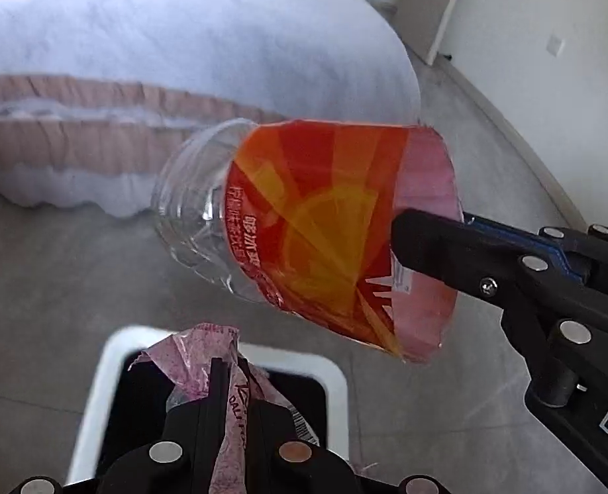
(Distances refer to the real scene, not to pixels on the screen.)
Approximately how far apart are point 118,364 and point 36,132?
537 millimetres

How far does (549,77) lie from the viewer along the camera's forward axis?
1.574m

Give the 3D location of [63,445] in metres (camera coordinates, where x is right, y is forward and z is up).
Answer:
(-0.331, 0.453, -0.282)

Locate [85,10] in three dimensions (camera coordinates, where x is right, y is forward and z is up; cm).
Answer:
(-30.3, 46.9, 36.5)

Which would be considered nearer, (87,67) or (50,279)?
(87,67)

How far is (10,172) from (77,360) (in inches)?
16.29

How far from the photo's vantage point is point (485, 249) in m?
0.097

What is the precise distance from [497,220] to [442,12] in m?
1.713

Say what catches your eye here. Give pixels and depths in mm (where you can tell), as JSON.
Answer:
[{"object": "clear plastic bottle", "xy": [314, 236]}, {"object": "crumpled pink wrapper", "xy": [191, 359]}, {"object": "white bin", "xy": [110, 380], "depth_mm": 281}]

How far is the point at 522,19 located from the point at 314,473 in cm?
234.2

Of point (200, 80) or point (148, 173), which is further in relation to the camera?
point (148, 173)

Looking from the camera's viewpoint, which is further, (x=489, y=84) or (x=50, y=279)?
(x=489, y=84)

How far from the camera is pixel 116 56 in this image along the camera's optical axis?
20.67 inches

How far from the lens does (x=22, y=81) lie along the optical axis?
1.690 feet

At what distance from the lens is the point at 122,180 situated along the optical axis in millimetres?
701

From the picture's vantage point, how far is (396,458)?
61.3cm

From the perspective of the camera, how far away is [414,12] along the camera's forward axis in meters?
2.570

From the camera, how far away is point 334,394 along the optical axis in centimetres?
33.0
